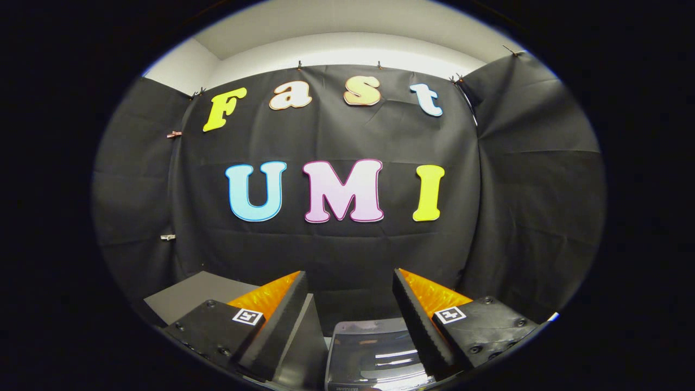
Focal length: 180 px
Along the camera's viewing axis, the point at [387, 109] is 80.6 centimetres out.
From where the picture was taken, the black cloth near [347, 244] is about 81.9 centimetres away.
The point at [366, 199] is at a depth of 81.6 centimetres.
